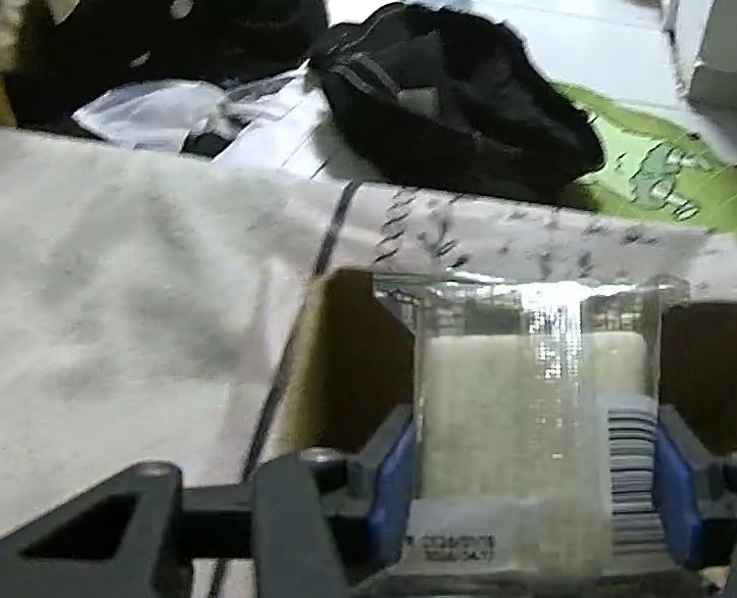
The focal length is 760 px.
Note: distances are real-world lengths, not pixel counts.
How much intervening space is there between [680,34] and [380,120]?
778 mm

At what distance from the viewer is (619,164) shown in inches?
44.46

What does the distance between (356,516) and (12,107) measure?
127.7 cm

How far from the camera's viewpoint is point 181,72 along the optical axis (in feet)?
3.961

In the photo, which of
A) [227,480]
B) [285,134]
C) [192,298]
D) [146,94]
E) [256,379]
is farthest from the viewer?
[146,94]

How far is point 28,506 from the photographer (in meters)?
0.291

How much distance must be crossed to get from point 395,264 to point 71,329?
162 mm

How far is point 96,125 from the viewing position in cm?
108.0

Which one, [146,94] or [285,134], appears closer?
[285,134]

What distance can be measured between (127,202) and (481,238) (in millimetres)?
191

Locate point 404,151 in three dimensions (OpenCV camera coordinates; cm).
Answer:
(4.1, -17.4, 89.1)

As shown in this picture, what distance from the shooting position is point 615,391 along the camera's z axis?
0.437 feet

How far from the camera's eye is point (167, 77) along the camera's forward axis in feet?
3.915

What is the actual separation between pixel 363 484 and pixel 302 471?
0.45 inches

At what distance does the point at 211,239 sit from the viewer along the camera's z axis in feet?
1.248

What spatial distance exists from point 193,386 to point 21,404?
3.32 inches

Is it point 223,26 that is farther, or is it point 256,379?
point 223,26

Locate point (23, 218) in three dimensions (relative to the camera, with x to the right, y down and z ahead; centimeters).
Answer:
(-19.7, -4.1, 39.8)

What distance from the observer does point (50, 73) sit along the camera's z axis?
116.3cm

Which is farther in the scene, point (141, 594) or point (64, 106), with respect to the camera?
point (64, 106)

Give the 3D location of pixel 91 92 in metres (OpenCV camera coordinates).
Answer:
(-0.464, -0.320, 1.155)

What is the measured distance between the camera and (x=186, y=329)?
0.349 meters

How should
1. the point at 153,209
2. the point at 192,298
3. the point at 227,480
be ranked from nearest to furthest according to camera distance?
the point at 227,480 < the point at 192,298 < the point at 153,209
